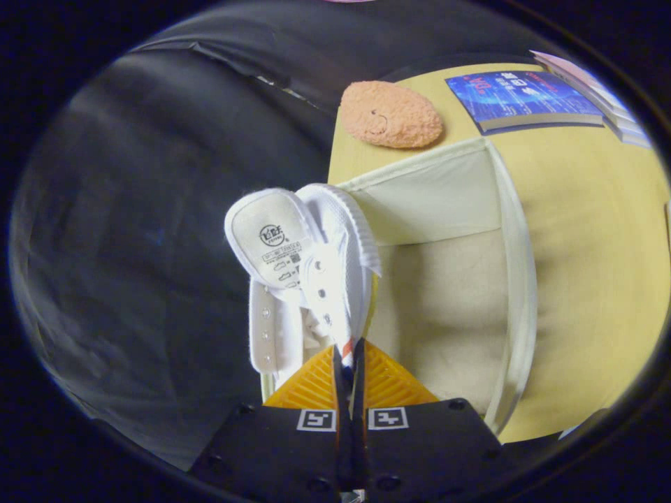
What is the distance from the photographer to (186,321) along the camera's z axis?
0.355m

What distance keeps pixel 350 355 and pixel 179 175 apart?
467 millimetres

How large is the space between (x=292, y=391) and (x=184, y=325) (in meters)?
0.394

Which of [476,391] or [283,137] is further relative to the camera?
[283,137]

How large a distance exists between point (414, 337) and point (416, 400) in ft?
0.775

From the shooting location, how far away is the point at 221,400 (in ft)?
1.201

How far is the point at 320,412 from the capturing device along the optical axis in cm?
5.9

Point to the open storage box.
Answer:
(512, 279)

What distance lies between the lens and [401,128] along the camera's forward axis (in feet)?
0.895

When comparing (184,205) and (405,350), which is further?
(184,205)

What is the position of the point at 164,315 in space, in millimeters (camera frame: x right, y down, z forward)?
(-324, 131, 326)

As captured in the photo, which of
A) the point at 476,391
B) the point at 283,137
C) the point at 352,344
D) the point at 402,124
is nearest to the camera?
the point at 352,344

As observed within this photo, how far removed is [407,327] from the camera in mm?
293

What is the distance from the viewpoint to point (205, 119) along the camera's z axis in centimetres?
38.5

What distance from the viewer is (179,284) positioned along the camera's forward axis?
356 millimetres

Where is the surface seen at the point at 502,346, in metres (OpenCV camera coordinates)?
(0.197, 0.129, 0.196)

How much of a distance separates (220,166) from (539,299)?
61.3 cm

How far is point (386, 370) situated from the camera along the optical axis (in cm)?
9.6
